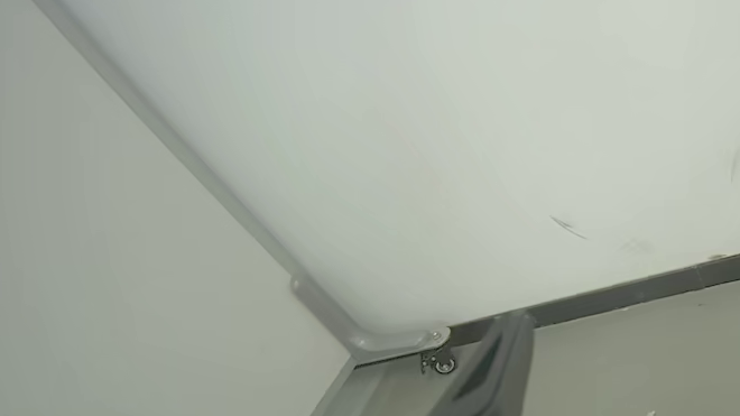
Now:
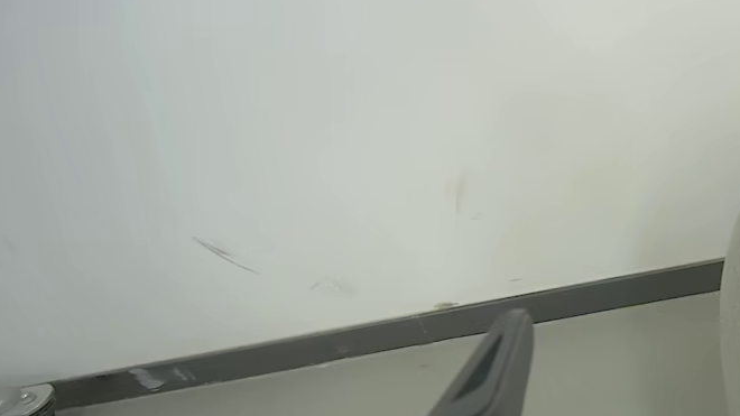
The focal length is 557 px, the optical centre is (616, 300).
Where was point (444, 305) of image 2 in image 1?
[716, 257]
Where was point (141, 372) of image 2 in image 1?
[499, 319]
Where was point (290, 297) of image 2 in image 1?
[606, 256]
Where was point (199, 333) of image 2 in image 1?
[541, 287]
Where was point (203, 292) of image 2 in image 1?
[548, 255]
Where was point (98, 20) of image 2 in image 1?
[510, 72]
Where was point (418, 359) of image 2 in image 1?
[696, 300]
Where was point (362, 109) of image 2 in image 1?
[672, 109]
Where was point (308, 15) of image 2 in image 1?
[642, 48]
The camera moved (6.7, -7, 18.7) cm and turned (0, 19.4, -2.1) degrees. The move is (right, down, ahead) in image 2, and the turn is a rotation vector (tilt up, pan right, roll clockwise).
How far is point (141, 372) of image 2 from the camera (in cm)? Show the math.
In image 1: (499, 319)
Lens distortion: too large to triangulate
Depth by eye ≈ 66.0 cm
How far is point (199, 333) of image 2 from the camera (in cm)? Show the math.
In image 1: (541, 287)
Lens distortion: too large to triangulate
Depth by eye ≈ 63.0 cm
